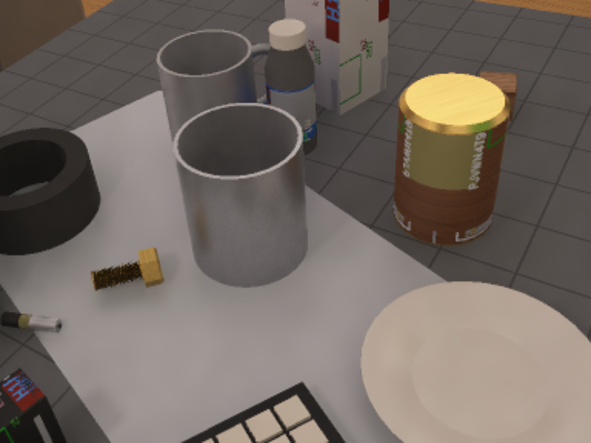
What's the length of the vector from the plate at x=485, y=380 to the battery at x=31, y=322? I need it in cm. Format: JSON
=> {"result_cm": 30.6}
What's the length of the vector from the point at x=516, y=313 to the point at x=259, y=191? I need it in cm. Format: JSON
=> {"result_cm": 18.5}
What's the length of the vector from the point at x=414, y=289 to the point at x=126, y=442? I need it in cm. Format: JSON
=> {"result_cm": 21.3}
